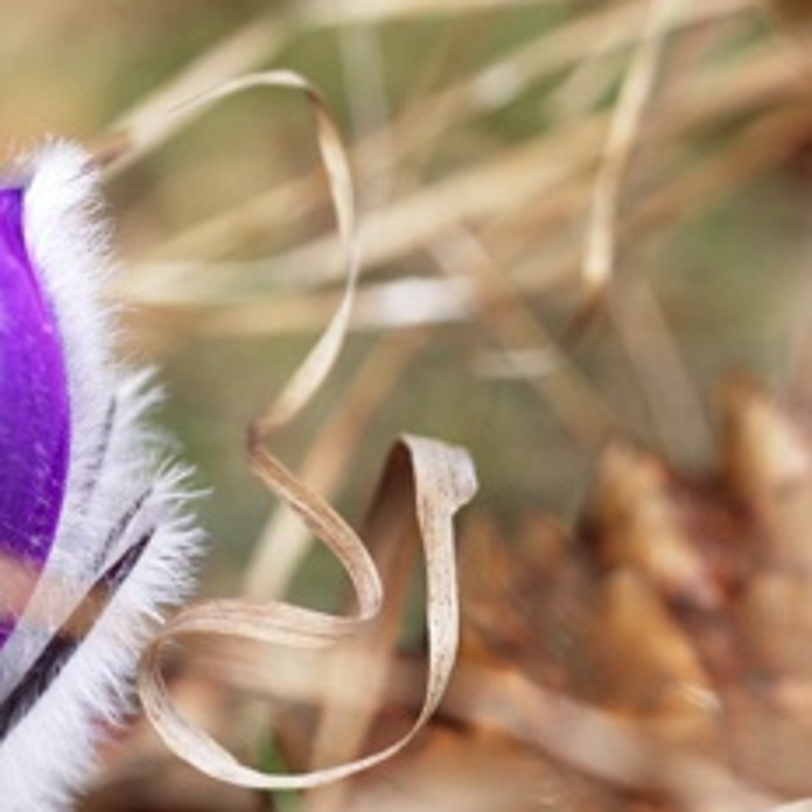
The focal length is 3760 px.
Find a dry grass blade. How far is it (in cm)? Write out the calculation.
Position in the image: (330, 530)
Edges: (316, 782), (323, 103)
Apparent span = √((323 − 316)² + (782 − 103)²) = 679 px
Actual span ≈ 3.7 cm
Depth = focal length × actual span ÷ apparent span = 3760 × 3.7 ÷ 679 = 20.5 cm
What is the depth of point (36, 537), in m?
0.193
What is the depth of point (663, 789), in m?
0.224
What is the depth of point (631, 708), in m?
0.232
